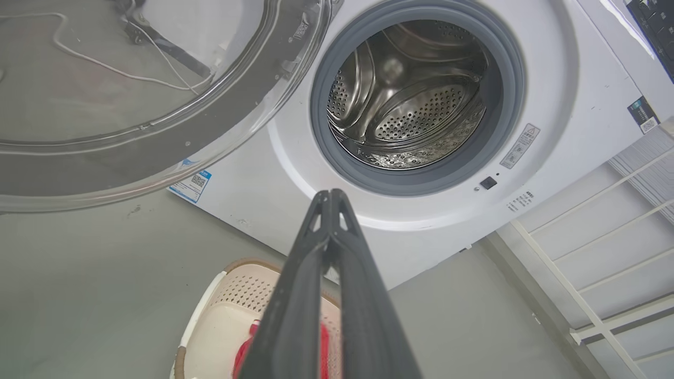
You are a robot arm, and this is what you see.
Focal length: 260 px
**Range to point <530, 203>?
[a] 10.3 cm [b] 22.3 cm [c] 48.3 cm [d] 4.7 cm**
c

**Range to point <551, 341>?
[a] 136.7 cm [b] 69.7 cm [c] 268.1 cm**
a

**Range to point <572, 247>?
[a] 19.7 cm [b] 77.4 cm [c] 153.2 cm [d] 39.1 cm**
c

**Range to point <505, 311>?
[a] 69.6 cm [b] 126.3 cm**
b

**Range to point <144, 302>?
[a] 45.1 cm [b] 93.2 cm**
a

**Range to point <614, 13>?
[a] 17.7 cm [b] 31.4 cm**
b

